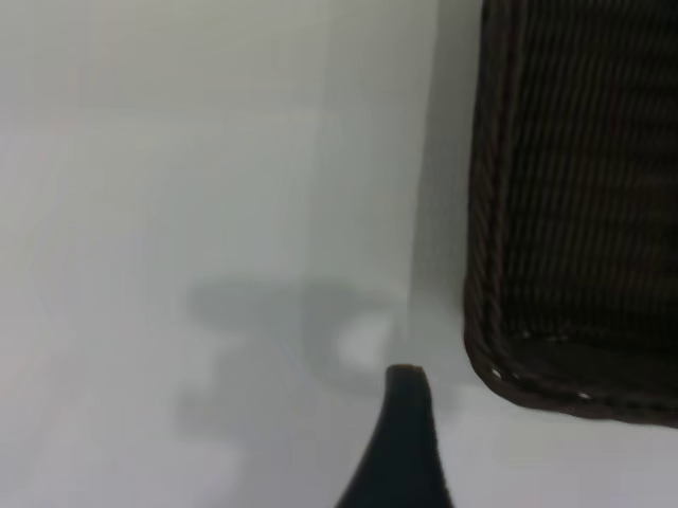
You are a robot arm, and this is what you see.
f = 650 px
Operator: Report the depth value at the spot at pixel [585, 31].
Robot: about 0.394 m
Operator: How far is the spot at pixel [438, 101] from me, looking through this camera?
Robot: about 0.417 m
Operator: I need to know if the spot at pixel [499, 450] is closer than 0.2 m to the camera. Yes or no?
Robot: no
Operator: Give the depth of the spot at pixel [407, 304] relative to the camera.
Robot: about 0.398 m
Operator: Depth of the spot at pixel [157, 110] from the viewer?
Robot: about 0.404 m
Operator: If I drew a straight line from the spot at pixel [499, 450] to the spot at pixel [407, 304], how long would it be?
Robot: about 0.102 m
